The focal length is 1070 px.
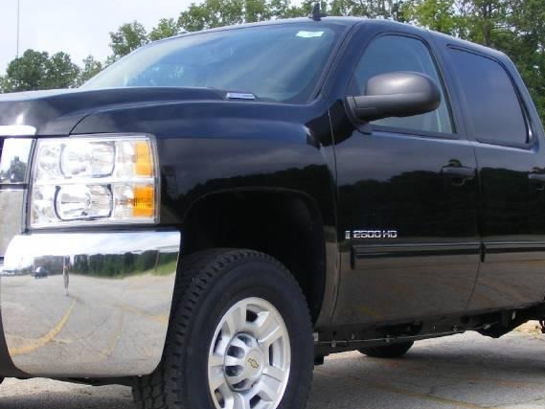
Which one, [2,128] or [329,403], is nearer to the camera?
[2,128]

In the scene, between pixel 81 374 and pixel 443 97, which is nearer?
pixel 81 374

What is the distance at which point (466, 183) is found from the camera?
546 centimetres

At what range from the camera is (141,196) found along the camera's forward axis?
372 centimetres

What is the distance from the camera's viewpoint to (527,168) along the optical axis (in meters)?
6.08

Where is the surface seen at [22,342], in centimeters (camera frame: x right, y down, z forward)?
(-86, 48, 362)

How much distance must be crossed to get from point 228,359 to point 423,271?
4.67ft

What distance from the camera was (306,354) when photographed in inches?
172

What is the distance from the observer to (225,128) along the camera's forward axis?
4102 millimetres

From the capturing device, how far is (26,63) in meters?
7.68

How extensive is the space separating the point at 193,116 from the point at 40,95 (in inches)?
22.7

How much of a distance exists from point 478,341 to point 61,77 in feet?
13.6

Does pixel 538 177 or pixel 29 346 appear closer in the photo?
pixel 29 346

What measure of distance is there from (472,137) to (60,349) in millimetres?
2905

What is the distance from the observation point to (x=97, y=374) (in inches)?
146

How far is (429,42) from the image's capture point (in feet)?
18.9

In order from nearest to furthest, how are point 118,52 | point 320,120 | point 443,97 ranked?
point 320,120
point 443,97
point 118,52

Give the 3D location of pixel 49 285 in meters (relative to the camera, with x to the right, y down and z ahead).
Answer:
(-0.76, 0.28, 3.57)

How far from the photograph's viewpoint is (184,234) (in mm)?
4215

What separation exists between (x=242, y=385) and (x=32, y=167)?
1202mm

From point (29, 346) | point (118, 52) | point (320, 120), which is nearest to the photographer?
point (29, 346)

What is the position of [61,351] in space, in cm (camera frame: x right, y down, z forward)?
(-73, 51, 364)

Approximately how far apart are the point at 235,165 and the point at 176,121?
30cm
